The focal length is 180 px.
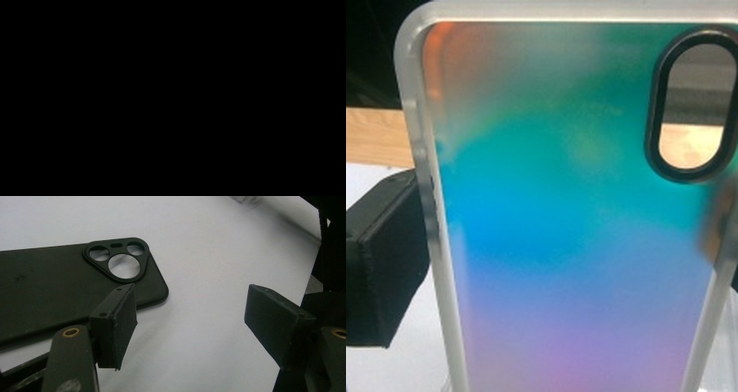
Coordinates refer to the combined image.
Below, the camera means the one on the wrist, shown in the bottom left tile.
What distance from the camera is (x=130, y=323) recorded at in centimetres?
9.2

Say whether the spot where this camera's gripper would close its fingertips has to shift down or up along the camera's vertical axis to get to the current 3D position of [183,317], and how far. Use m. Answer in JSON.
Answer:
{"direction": "down", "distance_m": 0.020}

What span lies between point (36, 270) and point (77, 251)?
35 millimetres

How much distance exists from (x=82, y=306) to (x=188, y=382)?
104 millimetres

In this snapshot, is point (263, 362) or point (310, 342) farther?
point (263, 362)

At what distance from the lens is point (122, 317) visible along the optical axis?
8.1 cm

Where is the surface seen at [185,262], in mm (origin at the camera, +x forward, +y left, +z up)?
(209, -15, 37)

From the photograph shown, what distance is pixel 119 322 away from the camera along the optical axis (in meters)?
0.076

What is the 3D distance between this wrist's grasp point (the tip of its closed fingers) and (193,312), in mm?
70

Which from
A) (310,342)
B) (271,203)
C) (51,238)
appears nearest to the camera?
(310,342)

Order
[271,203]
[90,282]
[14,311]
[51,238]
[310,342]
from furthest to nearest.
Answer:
[271,203] → [51,238] → [90,282] → [14,311] → [310,342]

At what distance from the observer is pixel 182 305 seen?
17.9cm

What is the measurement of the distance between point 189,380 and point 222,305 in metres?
0.088

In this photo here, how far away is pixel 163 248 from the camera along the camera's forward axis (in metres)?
0.209

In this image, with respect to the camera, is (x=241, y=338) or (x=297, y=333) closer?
(x=297, y=333)

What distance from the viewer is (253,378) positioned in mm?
164

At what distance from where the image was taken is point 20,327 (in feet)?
0.383

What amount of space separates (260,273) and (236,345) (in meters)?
0.119

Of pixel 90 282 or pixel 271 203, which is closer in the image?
pixel 90 282

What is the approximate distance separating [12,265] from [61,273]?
0.110ft

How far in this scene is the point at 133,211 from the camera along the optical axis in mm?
224

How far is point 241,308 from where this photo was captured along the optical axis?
0.202m

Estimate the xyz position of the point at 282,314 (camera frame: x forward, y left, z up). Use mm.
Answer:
(76, -47, -9)

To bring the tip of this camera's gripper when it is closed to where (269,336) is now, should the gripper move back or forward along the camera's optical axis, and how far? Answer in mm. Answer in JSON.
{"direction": "back", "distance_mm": 27}

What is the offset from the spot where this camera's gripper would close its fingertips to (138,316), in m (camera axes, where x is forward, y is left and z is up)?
(0.047, 0.040, -0.018)

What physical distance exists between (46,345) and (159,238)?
156 millimetres

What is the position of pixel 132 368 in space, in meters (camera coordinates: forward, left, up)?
(0.136, 0.031, -0.057)
